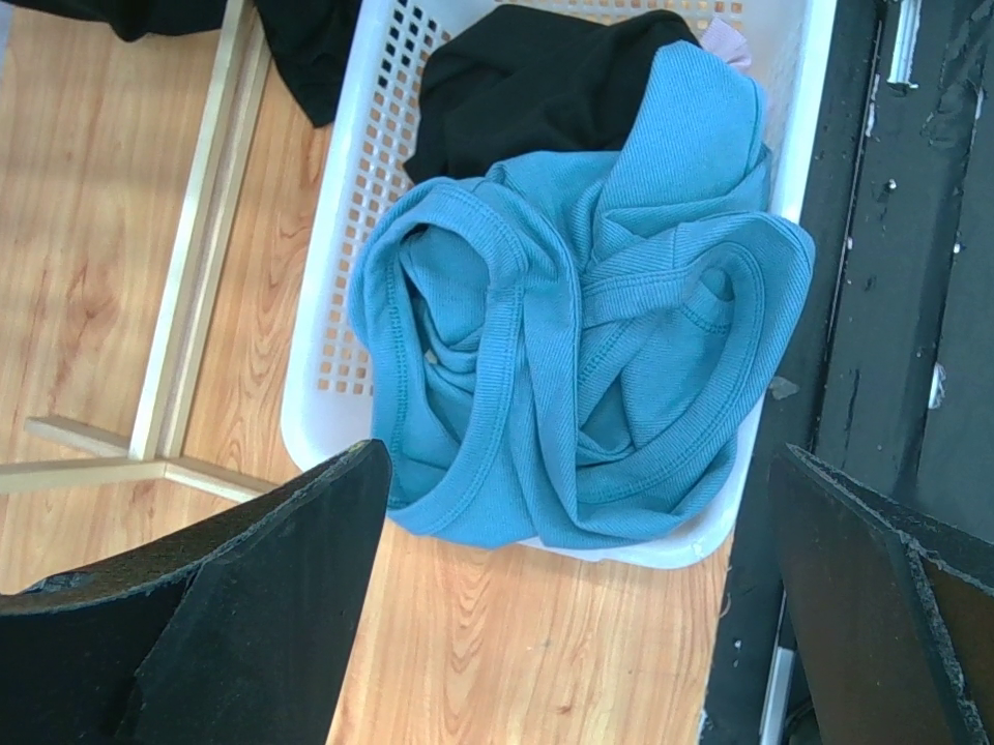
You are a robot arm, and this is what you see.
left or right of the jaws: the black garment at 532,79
Left
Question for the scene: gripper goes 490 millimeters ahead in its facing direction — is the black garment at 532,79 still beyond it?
No
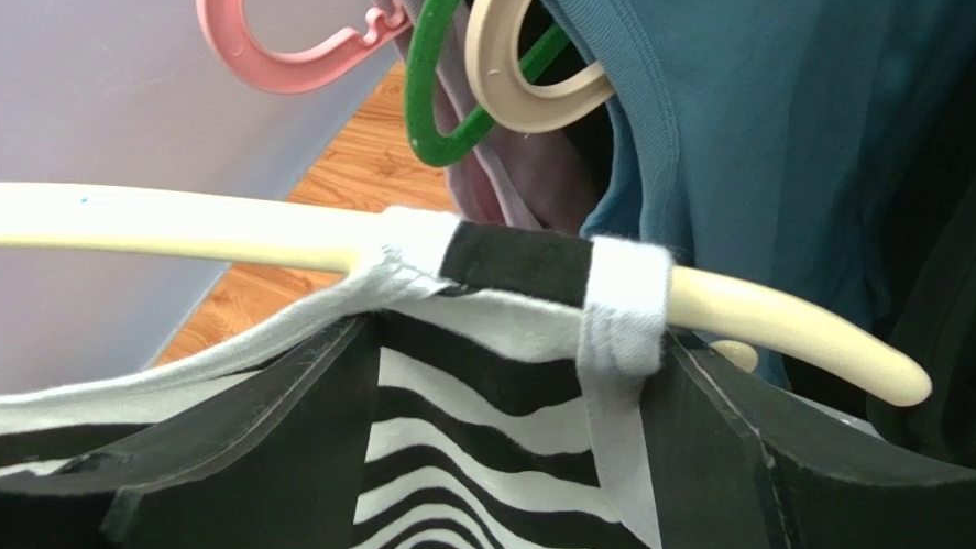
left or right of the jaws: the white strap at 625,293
Right
